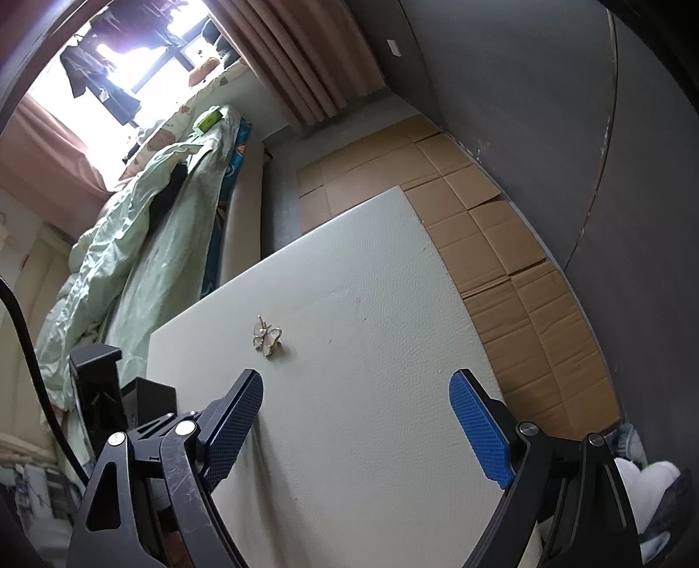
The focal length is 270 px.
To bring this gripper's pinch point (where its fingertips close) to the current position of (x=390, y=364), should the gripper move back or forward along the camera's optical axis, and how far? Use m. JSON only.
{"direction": "forward", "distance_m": 0.049}

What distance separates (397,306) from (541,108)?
49.0 cm

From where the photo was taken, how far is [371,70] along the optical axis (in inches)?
41.08

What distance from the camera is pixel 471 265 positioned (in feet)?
2.08

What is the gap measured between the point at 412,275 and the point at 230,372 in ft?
0.64

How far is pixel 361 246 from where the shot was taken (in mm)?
232

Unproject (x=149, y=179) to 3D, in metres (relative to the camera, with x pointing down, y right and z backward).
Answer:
(-0.352, -0.592, -0.556)

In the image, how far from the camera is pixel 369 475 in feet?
0.50

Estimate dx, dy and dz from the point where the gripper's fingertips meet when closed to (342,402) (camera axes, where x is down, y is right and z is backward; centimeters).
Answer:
(3.6, -0.9, -5.3)

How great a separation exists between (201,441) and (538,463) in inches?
3.88

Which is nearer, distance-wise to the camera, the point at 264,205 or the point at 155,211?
the point at 155,211

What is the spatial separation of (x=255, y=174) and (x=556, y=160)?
1.11m

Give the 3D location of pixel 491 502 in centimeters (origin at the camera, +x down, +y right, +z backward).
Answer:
(11.9, 8.1, -11.0)

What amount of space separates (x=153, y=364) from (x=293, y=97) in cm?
139.0

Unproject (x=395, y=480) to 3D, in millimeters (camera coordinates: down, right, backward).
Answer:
(115, 27, -143)

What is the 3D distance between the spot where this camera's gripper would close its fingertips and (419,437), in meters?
0.07

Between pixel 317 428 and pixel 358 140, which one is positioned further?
pixel 358 140

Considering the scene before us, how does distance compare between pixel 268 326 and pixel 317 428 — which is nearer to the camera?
pixel 317 428

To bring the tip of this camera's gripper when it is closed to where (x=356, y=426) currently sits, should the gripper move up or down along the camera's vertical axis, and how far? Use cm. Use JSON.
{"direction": "down", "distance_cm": 4.9}

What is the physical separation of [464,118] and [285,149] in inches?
42.39

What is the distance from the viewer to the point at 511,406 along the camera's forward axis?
0.47 metres

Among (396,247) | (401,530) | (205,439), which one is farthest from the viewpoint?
(396,247)

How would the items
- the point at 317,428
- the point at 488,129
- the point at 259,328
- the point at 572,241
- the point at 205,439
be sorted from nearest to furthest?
the point at 205,439 < the point at 317,428 < the point at 259,328 < the point at 572,241 < the point at 488,129

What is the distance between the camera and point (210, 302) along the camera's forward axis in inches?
11.95

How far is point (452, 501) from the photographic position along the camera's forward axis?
121 millimetres

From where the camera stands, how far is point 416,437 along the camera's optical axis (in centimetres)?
15.0

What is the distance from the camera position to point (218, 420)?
75 millimetres
